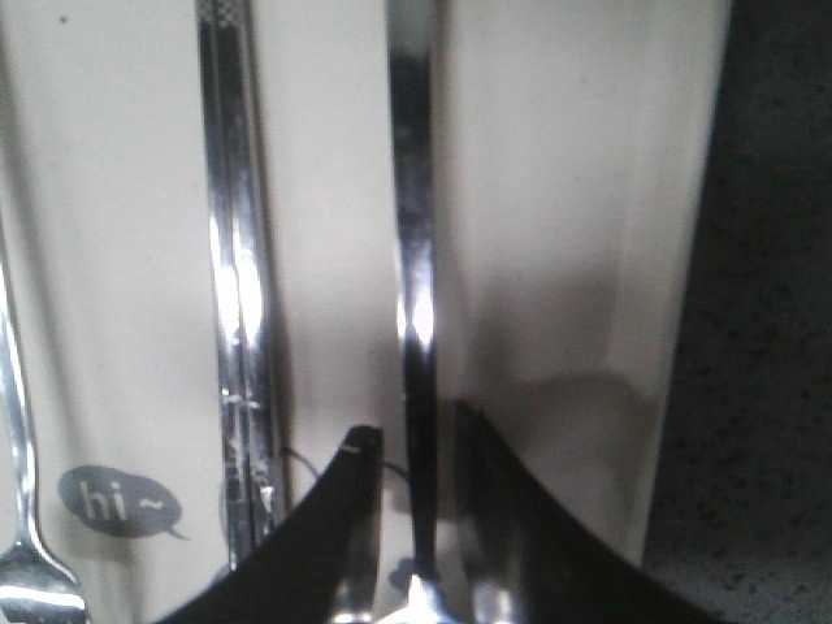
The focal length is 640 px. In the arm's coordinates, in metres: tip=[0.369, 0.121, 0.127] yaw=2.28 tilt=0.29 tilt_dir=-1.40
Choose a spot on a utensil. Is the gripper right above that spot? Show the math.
Utensil: pixel (420, 204)
Going straight down, the gripper lands at: (439, 450)
Gap right in the image ≈ -0.002 m
Gap up in the image ≈ 0.048 m
Image right, in the arm's axes = (cos(yaw), sin(yaw)) = (cos(2.28), sin(2.28)) = (-0.651, 0.759)
Image up, in the arm's axes = (-sin(yaw), cos(yaw)) = (-0.759, -0.651)
Move = gap right × image right + gap up × image up = -0.002 × (-0.651, 0.759) + 0.048 × (-0.759, -0.651) = (-0.035, -0.033) m
New position = tip + move = (0.369, 0.121) + (-0.035, -0.033) = (0.334, 0.088) m
Length of the move = √((-0.035)² + (-0.033)²) = 0.048 m
Lined up (within 0.02 m)? 0.048 ≥ 0.02, so no
